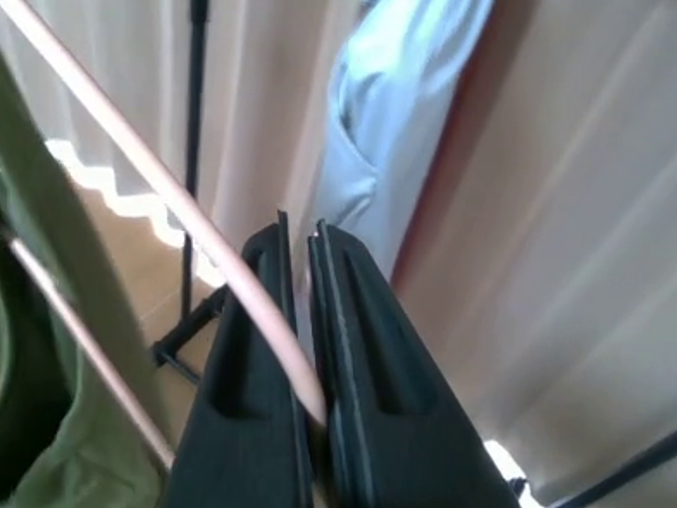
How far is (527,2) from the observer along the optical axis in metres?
0.65

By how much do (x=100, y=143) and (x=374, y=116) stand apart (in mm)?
1099

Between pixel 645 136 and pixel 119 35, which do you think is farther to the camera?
pixel 119 35

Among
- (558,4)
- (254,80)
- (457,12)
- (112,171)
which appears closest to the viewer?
(457,12)

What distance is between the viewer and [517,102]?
0.73 metres

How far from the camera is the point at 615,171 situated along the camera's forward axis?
72.6 cm

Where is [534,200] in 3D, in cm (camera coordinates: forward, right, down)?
(80.9, 26.5, -7.2)

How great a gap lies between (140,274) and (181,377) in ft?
0.96

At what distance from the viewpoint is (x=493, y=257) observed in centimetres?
90.9

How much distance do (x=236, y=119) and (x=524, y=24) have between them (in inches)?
20.16

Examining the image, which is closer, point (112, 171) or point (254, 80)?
point (254, 80)

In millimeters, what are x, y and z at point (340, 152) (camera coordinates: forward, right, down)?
(406, 0, -72)

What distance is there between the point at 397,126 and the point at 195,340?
0.92 m

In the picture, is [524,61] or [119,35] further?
[119,35]

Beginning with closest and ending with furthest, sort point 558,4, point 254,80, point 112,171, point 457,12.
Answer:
1. point 457,12
2. point 558,4
3. point 254,80
4. point 112,171

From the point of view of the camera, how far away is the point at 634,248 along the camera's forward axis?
0.78 metres

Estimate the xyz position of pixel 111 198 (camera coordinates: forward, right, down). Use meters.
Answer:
(1.387, -0.586, -0.143)

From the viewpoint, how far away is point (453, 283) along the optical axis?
0.99 meters

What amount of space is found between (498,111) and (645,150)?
0.17 metres

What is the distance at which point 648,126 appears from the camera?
0.68 m

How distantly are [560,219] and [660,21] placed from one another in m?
0.27

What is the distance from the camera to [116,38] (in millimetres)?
1040

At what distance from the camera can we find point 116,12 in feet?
3.25
